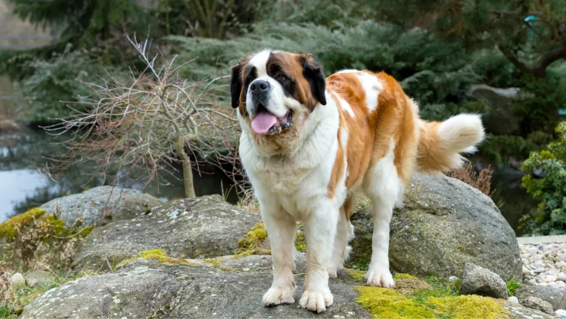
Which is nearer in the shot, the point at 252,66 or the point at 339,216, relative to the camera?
the point at 252,66

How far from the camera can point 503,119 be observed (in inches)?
503

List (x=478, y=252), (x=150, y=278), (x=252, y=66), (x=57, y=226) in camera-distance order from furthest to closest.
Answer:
(x=57, y=226)
(x=478, y=252)
(x=150, y=278)
(x=252, y=66)

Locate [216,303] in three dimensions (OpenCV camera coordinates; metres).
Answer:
(-0.44, 0.95, 3.39)

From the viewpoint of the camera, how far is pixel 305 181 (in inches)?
129

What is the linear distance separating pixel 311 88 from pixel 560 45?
33.8 ft

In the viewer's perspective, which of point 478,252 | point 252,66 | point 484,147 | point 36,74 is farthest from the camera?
point 36,74

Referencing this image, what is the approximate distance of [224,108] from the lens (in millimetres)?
6988

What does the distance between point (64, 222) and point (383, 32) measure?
8.78 metres

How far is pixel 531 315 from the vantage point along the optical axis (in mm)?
3334

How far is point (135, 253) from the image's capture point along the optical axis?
17.2 ft

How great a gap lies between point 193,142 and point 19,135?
14.7 metres

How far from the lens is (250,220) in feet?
18.7

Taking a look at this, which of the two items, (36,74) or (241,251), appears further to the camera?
(36,74)

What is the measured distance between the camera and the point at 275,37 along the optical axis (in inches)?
604

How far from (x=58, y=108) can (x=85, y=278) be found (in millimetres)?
15494

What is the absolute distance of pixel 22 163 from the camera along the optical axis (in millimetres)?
15078

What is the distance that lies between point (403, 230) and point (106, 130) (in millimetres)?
3572

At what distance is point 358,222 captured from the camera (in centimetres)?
498

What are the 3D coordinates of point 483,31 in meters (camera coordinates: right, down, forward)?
(4.46, -2.84, 11.45)

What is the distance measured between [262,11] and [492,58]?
8.85 m

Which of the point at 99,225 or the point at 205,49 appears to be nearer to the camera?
the point at 99,225

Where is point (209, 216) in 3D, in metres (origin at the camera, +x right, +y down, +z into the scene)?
(-0.81, 0.63, 5.71)
